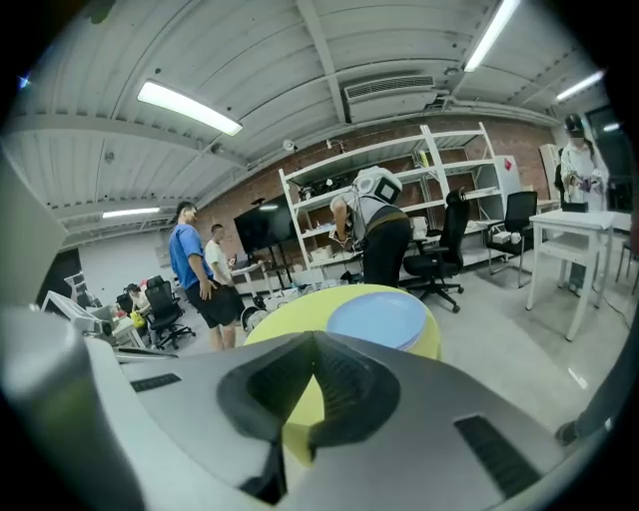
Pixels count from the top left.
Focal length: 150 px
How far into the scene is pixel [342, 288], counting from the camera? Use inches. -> 27.4 inches.
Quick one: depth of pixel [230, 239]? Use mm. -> 3120 millimeters.
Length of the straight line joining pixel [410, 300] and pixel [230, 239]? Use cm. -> 356.6 centimeters.
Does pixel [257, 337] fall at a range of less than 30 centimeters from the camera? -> No.
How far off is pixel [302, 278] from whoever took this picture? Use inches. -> 112.0 inches.
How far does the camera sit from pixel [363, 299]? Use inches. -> 18.0 inches.
